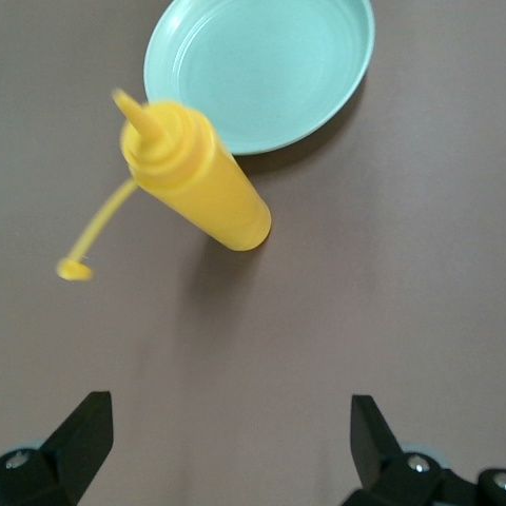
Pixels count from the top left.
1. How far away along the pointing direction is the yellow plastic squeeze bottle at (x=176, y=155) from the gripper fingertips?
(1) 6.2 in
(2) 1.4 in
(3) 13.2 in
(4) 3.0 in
2
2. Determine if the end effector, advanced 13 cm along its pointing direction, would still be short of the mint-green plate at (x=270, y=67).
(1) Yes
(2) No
1
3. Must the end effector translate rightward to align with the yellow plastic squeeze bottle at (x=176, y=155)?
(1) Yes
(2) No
2
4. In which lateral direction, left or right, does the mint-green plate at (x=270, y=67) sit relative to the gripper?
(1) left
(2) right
2
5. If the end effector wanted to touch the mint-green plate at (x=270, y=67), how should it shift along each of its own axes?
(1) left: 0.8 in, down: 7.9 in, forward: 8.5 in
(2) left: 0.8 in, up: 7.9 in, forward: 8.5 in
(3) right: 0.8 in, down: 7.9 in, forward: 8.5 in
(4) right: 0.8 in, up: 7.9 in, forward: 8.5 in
4
